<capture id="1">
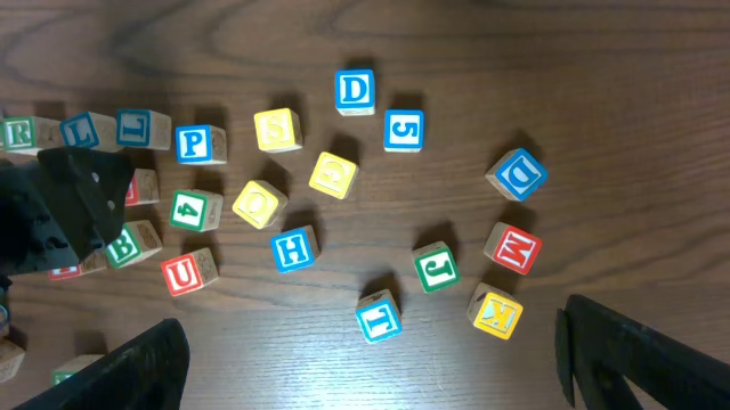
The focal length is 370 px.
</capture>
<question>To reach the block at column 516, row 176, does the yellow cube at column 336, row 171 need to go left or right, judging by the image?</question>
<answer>right</answer>
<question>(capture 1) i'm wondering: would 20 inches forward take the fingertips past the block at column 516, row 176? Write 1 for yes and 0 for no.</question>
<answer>1</answer>
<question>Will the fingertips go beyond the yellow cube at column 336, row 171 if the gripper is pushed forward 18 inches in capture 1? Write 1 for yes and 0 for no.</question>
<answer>1</answer>
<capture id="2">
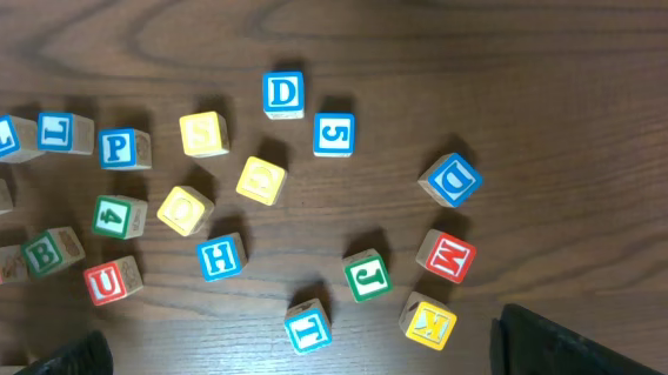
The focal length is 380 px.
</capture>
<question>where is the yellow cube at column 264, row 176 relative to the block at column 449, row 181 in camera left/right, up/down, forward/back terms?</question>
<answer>5.5 inches left, 0.2 inches up, 0.4 inches forward</answer>
